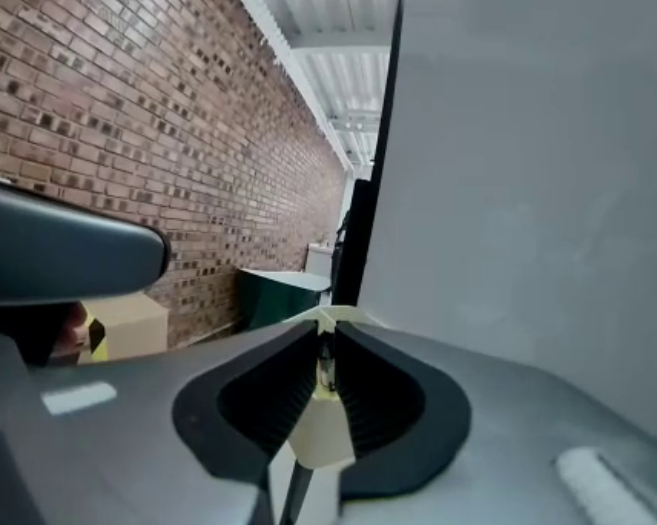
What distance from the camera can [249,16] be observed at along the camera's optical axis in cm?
99.5

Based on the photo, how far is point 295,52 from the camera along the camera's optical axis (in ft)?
5.432

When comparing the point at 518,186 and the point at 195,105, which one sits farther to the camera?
the point at 195,105

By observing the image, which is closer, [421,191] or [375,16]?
[421,191]

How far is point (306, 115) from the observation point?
2240 millimetres

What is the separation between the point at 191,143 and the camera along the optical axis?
108.3cm

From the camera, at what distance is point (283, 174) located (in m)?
2.162

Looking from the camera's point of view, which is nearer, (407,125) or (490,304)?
(490,304)

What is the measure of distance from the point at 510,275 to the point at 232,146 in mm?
1690

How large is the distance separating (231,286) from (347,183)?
3.528 m

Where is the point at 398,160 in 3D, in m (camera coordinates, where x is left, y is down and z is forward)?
(-0.085, -0.121, 0.252)

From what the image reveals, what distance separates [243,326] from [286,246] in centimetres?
103.5

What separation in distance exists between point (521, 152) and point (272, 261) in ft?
7.828

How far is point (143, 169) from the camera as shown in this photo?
88.0 cm

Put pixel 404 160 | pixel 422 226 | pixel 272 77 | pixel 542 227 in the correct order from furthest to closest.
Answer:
pixel 272 77, pixel 404 160, pixel 422 226, pixel 542 227

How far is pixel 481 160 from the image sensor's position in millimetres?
166

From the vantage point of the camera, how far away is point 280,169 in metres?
2.073

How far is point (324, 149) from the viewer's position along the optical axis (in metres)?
3.050

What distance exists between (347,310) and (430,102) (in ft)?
0.879

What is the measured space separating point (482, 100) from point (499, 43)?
6.8 cm

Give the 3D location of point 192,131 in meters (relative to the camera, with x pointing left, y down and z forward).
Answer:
(0.784, -0.705, 1.060)

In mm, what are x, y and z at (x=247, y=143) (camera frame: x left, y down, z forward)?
(622, -875, 1537)

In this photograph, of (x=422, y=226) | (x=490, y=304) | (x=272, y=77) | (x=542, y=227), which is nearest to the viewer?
(x=542, y=227)
